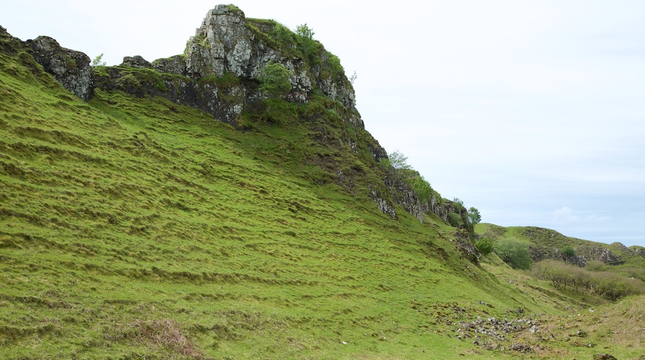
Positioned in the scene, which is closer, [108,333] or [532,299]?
[108,333]

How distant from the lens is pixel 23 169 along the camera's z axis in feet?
100

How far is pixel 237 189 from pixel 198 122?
74.0ft

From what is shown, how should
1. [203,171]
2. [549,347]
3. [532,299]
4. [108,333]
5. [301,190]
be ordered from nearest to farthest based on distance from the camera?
[108,333] → [549,347] → [203,171] → [301,190] → [532,299]

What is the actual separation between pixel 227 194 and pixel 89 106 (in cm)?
2274

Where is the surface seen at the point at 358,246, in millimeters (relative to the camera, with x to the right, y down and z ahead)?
(5261, 9668, 55188)

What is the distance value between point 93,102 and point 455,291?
61.5 metres

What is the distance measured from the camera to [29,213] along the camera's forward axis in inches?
1045

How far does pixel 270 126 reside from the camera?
77250 millimetres

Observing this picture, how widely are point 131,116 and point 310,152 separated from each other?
31.6 metres

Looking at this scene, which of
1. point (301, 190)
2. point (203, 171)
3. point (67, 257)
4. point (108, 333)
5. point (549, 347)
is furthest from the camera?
point (301, 190)

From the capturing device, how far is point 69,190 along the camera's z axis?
3150 cm

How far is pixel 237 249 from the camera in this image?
3838cm

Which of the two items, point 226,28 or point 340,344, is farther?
point 226,28

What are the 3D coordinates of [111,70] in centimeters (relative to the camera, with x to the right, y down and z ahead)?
(-3790, -1970, 6850)

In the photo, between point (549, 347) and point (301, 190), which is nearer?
point (549, 347)

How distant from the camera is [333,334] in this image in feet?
99.5

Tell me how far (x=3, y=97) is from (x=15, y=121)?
4.26m

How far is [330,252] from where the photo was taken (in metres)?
49.0

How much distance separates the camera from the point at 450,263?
224 ft

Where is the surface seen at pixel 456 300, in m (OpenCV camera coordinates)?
(17.95, 16.04, 50.88)

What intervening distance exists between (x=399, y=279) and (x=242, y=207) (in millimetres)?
22827

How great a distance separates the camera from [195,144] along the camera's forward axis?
199 feet
